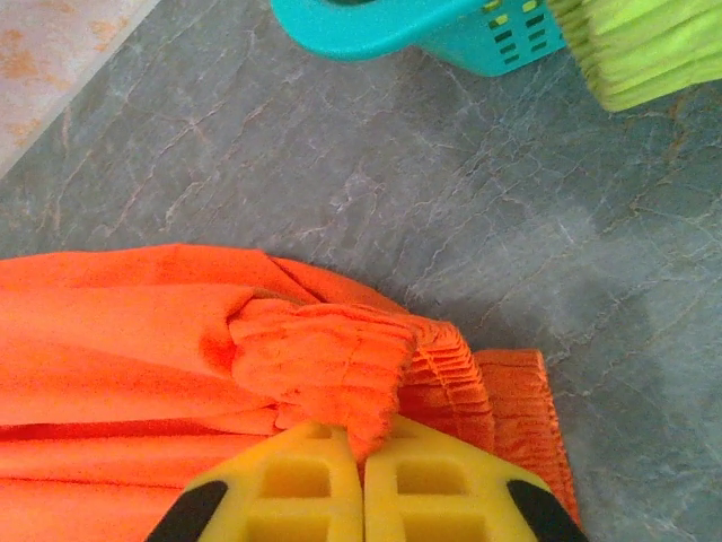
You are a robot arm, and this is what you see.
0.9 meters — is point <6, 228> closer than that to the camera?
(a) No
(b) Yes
b
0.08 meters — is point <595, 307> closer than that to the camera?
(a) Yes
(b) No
b
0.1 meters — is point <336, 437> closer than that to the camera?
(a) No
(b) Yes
b
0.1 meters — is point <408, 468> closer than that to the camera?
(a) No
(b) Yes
b
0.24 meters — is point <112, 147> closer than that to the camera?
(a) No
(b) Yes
a
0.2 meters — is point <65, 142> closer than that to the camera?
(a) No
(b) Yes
a
